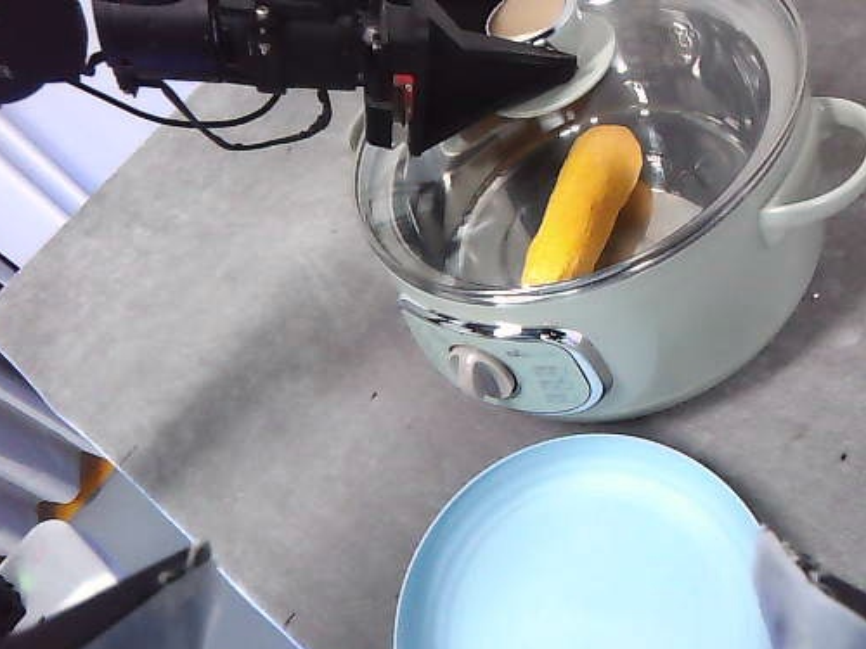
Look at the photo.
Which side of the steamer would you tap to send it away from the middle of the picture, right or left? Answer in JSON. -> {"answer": "left"}
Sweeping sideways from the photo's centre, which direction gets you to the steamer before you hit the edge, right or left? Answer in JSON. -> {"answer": "right"}
